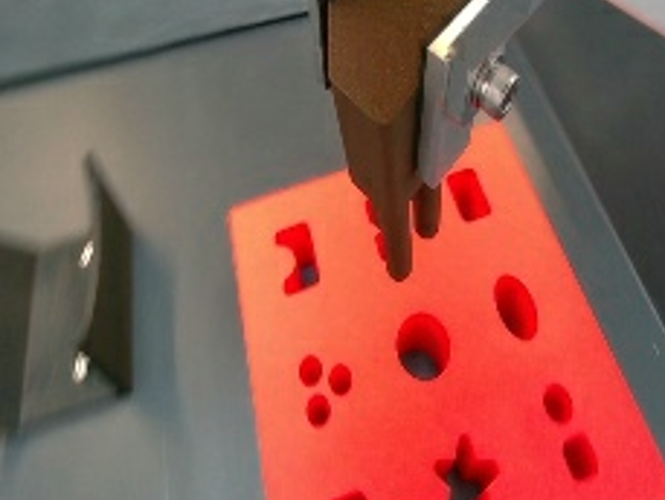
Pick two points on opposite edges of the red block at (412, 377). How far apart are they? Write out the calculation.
Physical span ≈ 22.2 cm
Edges: (260, 426), (592, 321)
Span in pixels = √((592 − 260)² + (426 − 321)²) = 348 px
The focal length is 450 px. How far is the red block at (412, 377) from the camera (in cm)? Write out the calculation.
Depth = focal length × physical span ÷ span in pixels = 450 × 22.2 ÷ 348 = 28.7 cm
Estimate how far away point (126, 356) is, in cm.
33.6
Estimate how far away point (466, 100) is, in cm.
11.9
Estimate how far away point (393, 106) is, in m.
0.12
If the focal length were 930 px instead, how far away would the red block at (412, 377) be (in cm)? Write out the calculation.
Depth = focal length × physical span ÷ span in pixels = 930 × 22.2 ÷ 348 = 59.3 cm
